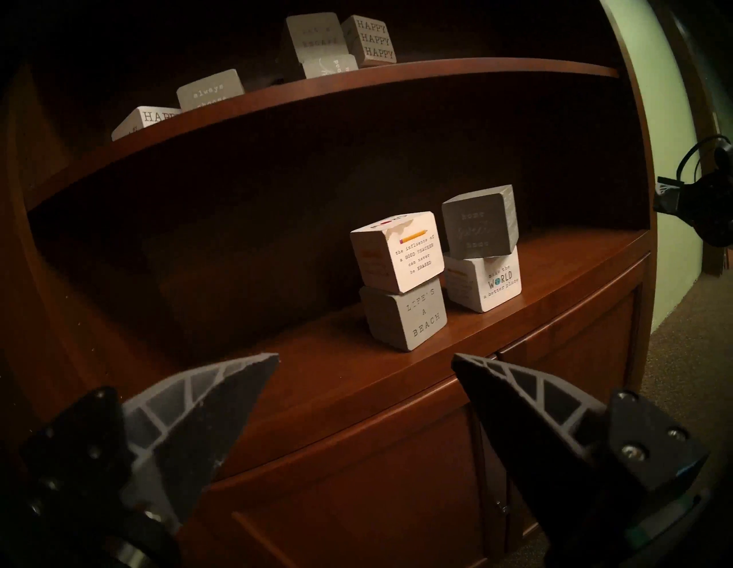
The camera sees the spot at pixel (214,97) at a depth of 28.8 cm.
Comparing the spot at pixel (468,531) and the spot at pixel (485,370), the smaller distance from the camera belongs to the spot at pixel (485,370).
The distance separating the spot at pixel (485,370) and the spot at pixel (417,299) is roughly 24.3 cm.
